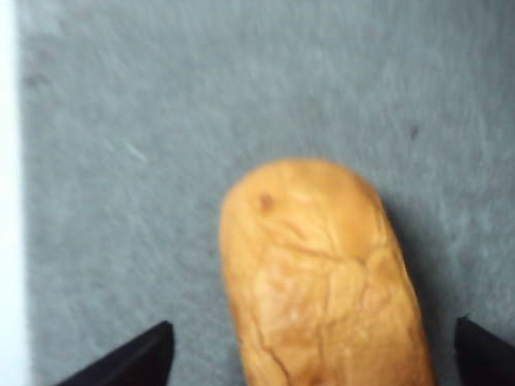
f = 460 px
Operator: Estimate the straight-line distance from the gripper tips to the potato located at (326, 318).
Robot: Estimated at 0.019 meters.
